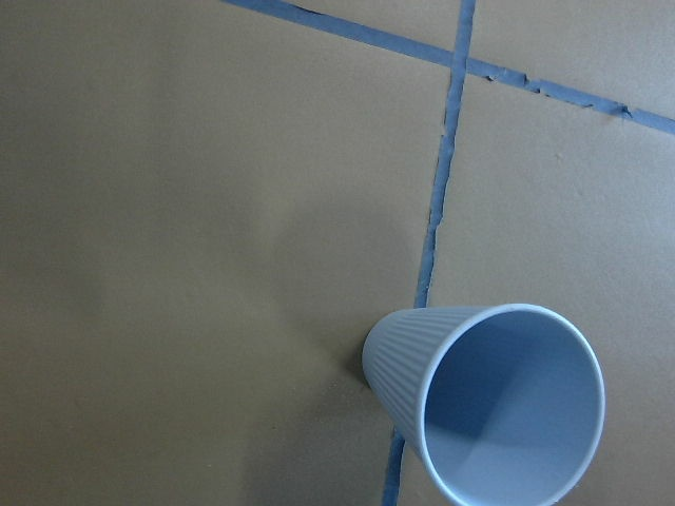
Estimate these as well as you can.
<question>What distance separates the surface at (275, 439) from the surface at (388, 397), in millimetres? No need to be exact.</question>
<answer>84mm.</answer>
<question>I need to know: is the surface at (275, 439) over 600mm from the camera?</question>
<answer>No.</answer>
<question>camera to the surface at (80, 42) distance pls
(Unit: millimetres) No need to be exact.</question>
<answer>244mm.</answer>
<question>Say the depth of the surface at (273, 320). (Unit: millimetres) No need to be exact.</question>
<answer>270mm.</answer>
